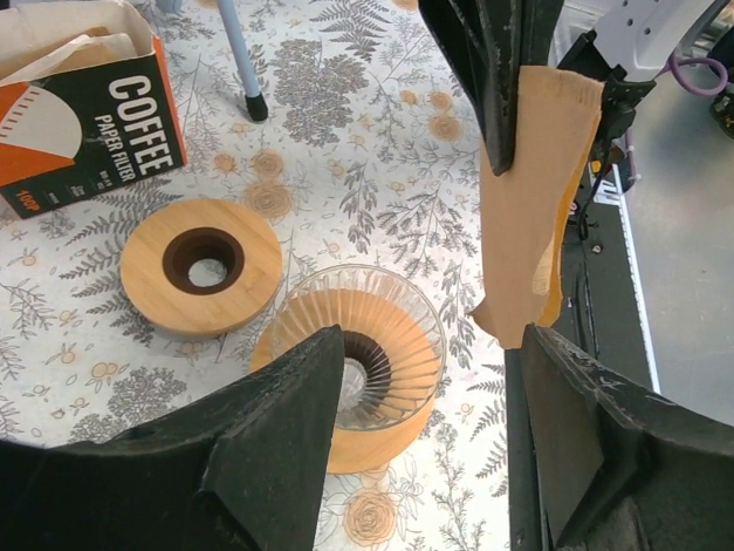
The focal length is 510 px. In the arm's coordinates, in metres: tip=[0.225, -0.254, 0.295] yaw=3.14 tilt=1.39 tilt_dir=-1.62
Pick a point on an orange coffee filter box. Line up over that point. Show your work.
Orange coffee filter box: pixel (57, 99)
Spot straight below the gripper: (359, 450)
Offset right in the picture ≈ -0.225 m
Offset up in the picture ≈ 0.213 m
Picture right, in the arm's axes = (cos(yaw), sin(yaw)) = (cos(3.14), sin(3.14)) = (-1.000, 0.002)
Picture up, in the arm's axes = (-sin(yaw), cos(yaw)) = (-0.002, -1.000)
Move = offset right * picture right + offset up * picture up = -0.225 * (-1.000, 0.002) + 0.213 * (-0.002, -1.000) = (0.225, -0.213) m
Target = tip + move = (0.225, -0.254) + (0.225, -0.213) = (0.450, -0.467) m
Distance to move = sqrt(0.225^2 + (-0.213)^2) = 0.310 m
Already lined up (within 0.02 m)? 0.310 >= 0.02, so no
